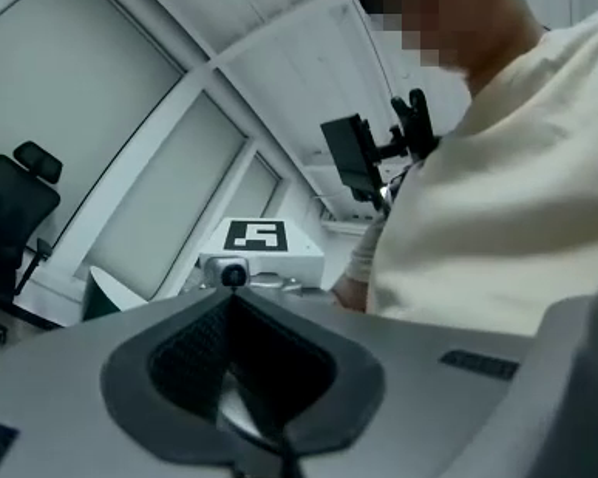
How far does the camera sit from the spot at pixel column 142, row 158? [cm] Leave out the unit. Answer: 152.0
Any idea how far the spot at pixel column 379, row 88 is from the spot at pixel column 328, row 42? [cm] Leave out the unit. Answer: 61.6
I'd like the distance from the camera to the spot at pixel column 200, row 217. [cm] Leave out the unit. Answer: 224.3
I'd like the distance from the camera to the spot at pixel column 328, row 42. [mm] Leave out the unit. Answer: 1501
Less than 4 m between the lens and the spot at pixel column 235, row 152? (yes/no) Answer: yes
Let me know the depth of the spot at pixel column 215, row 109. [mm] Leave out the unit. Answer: 2090
